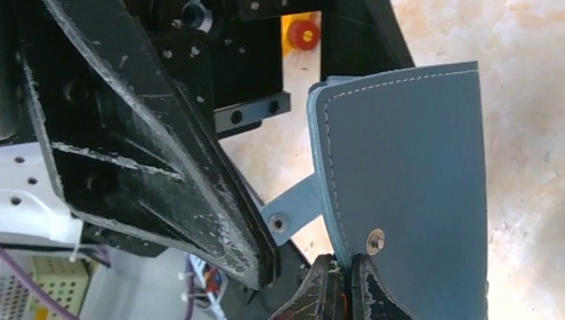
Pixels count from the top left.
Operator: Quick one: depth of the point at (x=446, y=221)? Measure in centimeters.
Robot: 14.7 centimeters
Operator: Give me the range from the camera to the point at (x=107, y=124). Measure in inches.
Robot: 6.4 inches
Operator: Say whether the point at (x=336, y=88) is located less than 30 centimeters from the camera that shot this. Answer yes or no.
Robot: yes
